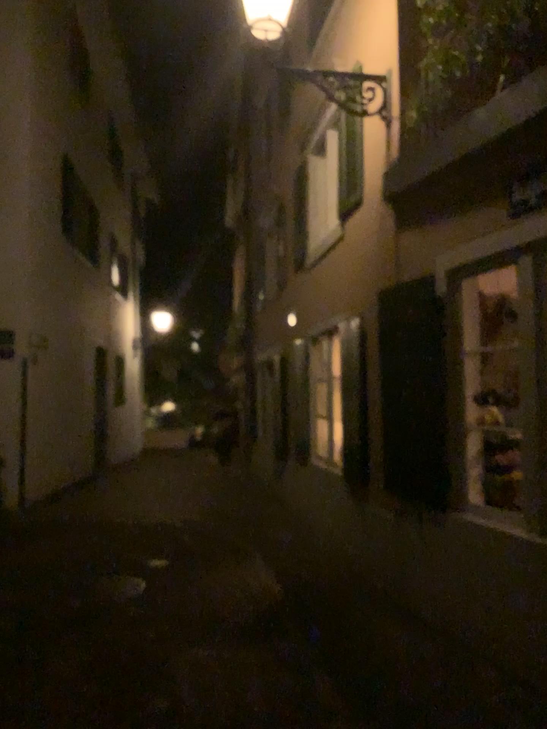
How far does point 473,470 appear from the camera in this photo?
3934 millimetres

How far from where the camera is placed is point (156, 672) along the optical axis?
3.57 m

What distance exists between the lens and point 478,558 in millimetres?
3574

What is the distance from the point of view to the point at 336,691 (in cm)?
329

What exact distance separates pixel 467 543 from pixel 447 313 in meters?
1.42

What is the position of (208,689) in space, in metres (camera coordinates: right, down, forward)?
(-0.35, 1.80, 3.36)

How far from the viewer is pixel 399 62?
459cm

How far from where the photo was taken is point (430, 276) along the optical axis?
4.16 m

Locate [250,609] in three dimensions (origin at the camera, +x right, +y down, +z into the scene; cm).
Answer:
(-16, 188, 461)

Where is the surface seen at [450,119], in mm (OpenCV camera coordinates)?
(1094, -1459, 3812)

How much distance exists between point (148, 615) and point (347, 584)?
157 cm

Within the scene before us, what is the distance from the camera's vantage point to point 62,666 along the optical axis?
3680mm

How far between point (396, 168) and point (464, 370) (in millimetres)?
1530

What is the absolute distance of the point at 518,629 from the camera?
3.25 m

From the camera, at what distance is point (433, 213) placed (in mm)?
4086

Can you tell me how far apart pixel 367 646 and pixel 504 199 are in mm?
2778
